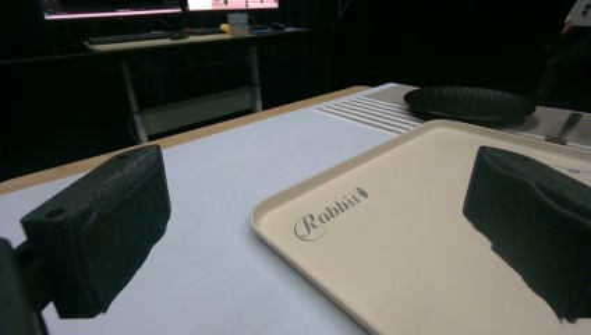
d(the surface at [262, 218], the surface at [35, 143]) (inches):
64.2
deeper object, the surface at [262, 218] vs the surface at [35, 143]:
surface at [35, 143]
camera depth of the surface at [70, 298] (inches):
2.5
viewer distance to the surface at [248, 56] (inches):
66.0
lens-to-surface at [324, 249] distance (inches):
10.1
